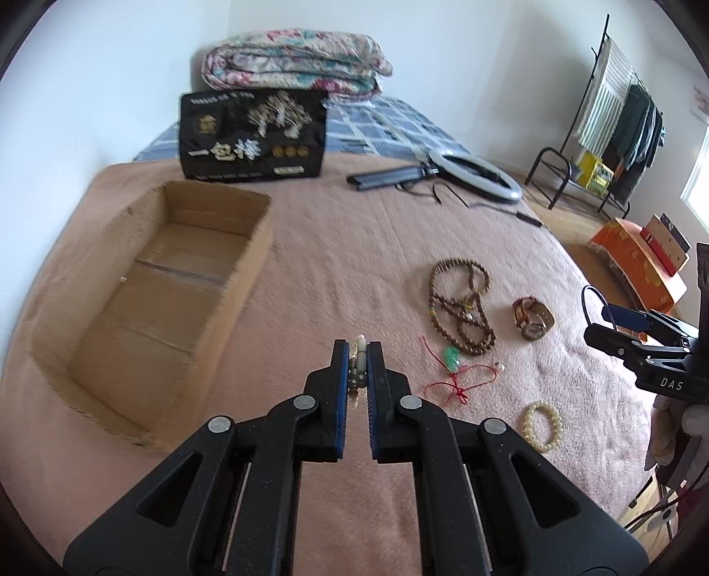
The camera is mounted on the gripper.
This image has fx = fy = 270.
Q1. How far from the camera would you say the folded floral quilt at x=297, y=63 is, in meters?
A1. 0.775 meters.

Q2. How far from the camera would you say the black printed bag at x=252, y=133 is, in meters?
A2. 0.352 meters.

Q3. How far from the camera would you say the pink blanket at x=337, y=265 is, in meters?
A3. 0.307 meters.

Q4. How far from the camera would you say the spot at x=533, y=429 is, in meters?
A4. 0.202 meters.

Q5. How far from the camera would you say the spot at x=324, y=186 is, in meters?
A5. 0.423 meters.

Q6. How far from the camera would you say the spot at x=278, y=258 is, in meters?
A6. 0.297 meters.

